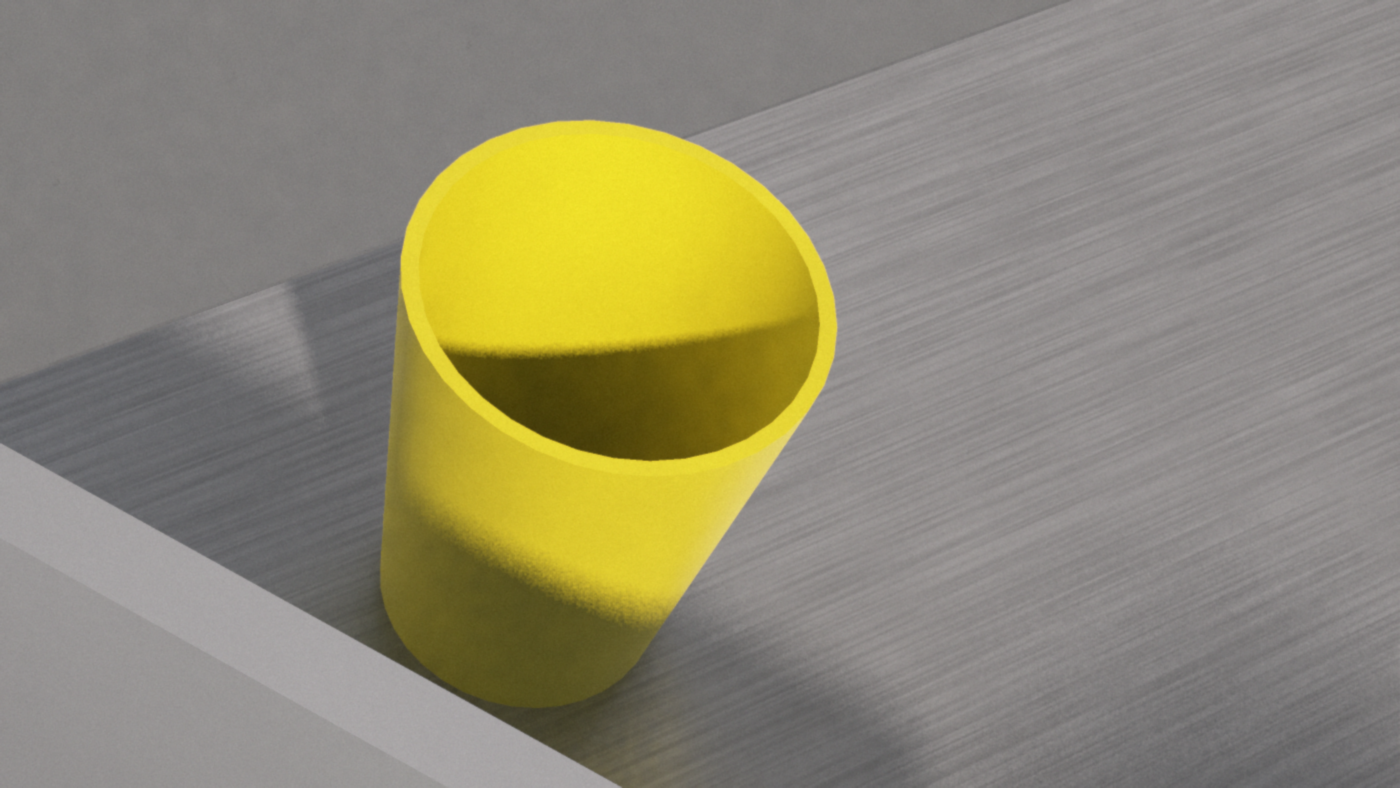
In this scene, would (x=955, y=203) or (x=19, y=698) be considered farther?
(x=955, y=203)

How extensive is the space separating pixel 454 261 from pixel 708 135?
13.5 cm

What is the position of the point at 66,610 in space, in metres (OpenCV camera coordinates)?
(-0.082, 0.028, 0.495)

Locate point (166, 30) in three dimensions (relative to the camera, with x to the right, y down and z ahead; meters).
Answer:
(-0.245, -0.167, 1.759)

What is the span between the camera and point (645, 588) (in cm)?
66.1

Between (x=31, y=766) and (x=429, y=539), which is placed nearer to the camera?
(x=31, y=766)

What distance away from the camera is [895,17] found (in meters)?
1.869

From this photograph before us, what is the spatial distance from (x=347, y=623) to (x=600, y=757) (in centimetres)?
5.2

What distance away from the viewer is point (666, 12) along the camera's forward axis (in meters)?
1.837

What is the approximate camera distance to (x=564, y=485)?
0.624m

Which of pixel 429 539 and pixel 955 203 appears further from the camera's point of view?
pixel 955 203

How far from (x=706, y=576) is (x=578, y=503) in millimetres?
98

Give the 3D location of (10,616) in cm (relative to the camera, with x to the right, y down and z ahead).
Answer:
(-9.0, 2.9, 50.3)

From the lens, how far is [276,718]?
19.32 inches

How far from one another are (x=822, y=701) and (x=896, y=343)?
0.088 metres

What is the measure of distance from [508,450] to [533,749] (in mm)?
137

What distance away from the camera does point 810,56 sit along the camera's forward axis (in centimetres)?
184.1

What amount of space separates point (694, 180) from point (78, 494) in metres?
0.193

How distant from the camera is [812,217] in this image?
0.781 m

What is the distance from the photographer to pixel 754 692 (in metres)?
0.709

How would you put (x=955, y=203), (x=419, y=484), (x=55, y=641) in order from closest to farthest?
(x=55, y=641) < (x=419, y=484) < (x=955, y=203)

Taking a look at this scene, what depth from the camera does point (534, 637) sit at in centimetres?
67.1

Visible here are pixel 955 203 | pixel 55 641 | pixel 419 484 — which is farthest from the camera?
pixel 955 203
